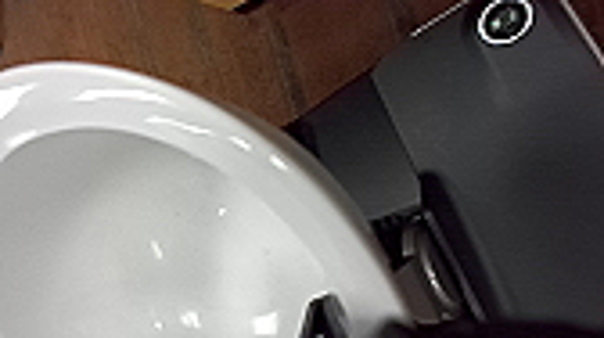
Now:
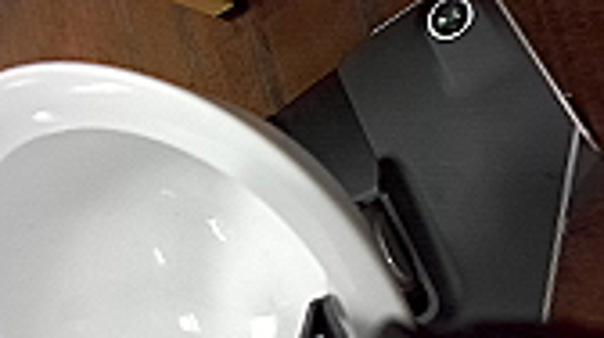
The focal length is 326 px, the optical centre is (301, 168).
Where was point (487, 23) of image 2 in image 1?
[550, 26]
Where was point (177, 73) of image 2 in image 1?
[191, 69]
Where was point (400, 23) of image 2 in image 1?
[445, 23]
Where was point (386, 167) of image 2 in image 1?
[428, 182]
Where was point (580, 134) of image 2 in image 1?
out of view
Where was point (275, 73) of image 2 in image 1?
[294, 70]
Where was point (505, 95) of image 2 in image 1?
[569, 107]
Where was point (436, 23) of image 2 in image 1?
[489, 26]
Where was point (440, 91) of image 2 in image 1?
[491, 101]
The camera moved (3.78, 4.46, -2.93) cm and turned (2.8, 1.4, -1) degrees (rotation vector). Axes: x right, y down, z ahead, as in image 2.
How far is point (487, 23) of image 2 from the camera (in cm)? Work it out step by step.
Match in image 1: (550, 26)
Lens distortion: small
With the camera's turn undone = (550, 26) rotated by (-2.8, -1.4, 1) degrees = (535, 51)
Disparity in x = 535 - 487 = 48 px
Pixels from centre = 535 - 301 = 234 px
Depth = (focal length * move right - pixels from centre * move ahead) / disparity = (326 * 3.78 - 234 * (-2.93)) / 48 = (1232.28 - (-685.62)) / 48 = 1917.9 / 48 = 40.0 cm
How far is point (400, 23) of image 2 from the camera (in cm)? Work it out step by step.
Match in image 1: (445, 23)
Lens distortion: small
With the camera's turn undone = (445, 23) rotated by (-2.8, -1.4, 1) degrees = (435, 45)
Disparity in x = 435 - 400 = 35 px
Pixels from centre = 435 - 301 = 134 px
Depth = (focal length * move right - pixels from centre * move ahead) / disparity = (326 * 3.78 - 134 * (-2.93)) / 35 = (1232.28 - (-392.62)) / 35 = 1624.9 / 35 = 46.4 cm
